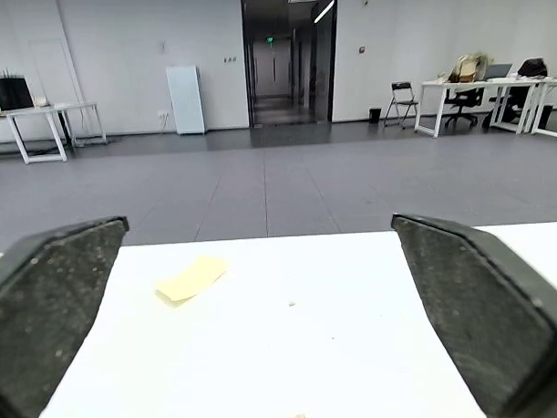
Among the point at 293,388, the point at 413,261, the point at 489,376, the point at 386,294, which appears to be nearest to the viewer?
the point at 489,376

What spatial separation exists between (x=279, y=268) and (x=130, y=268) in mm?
199

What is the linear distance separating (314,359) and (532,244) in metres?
0.350

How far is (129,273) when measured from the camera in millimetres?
358

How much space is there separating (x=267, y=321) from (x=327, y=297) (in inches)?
2.84

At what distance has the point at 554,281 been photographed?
12.21 inches

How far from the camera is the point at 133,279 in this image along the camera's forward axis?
0.346 m

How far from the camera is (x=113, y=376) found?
9.00 inches

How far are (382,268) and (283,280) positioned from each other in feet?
0.410

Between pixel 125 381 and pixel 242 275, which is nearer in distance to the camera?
pixel 125 381

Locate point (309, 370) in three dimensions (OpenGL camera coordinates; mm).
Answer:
(26, -133, -228)

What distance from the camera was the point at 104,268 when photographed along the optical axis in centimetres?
8.3

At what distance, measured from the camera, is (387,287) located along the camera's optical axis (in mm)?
313

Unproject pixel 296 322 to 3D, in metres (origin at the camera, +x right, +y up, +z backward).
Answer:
(0.018, -0.113, -0.274)

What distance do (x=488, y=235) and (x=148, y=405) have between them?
0.817ft

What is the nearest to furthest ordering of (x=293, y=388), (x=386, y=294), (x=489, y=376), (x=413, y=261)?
(x=489, y=376)
(x=413, y=261)
(x=293, y=388)
(x=386, y=294)

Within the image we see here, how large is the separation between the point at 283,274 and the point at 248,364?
125 millimetres

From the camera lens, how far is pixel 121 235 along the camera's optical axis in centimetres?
9.2

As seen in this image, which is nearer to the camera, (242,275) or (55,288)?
(55,288)

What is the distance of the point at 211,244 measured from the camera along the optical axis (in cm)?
41.5

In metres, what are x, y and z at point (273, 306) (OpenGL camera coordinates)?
(-0.005, -0.104, -0.295)

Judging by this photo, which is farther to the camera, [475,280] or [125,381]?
[125,381]

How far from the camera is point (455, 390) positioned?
209mm
